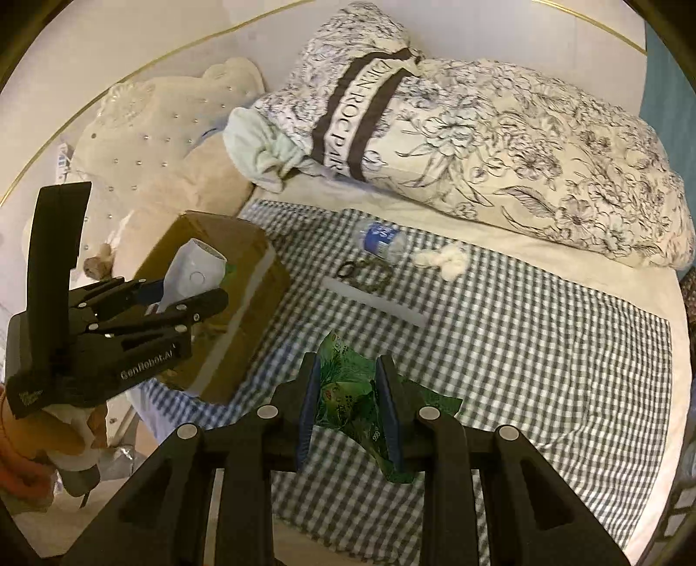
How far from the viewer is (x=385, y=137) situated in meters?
0.45

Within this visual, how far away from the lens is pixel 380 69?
0.44 m

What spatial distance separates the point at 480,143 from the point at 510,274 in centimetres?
25.4

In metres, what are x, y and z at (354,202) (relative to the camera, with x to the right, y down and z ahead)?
(0.014, -0.209, 0.604)

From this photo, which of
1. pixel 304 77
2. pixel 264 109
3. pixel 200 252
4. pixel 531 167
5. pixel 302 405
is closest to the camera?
pixel 302 405

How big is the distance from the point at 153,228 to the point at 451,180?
67.8 centimetres

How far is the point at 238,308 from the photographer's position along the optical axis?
1.152ft

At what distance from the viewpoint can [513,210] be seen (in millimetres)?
421

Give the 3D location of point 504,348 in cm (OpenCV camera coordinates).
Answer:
(24.0, 8.7, 35.4)

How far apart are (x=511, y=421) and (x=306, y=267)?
0.45m

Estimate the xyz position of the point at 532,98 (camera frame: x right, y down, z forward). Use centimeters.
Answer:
(44.0, -46.1, 39.5)

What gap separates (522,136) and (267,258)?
531mm

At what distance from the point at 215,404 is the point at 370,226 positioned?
1.352 ft

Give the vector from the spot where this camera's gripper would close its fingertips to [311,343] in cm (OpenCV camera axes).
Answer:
(-6.0, 4.5, 29.3)

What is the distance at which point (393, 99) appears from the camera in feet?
1.41

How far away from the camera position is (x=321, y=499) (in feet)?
0.92

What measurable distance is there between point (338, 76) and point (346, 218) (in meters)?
0.34

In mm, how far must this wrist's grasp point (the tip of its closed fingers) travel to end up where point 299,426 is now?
61

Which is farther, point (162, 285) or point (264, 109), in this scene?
point (264, 109)

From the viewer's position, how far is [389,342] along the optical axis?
39.8 cm

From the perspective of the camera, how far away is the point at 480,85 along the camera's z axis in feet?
1.39

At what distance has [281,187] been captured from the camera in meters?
0.68

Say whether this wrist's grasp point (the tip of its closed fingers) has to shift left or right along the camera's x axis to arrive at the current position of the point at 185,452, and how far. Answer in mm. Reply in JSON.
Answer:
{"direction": "left", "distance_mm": 44}

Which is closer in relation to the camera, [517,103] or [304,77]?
[517,103]

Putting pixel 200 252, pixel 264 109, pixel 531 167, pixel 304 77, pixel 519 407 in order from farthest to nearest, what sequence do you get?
1. pixel 304 77
2. pixel 264 109
3. pixel 531 167
4. pixel 519 407
5. pixel 200 252

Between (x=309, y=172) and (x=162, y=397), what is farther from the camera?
(x=309, y=172)

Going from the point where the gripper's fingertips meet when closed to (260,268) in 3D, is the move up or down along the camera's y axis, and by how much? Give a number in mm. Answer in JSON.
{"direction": "up", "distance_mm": 72}
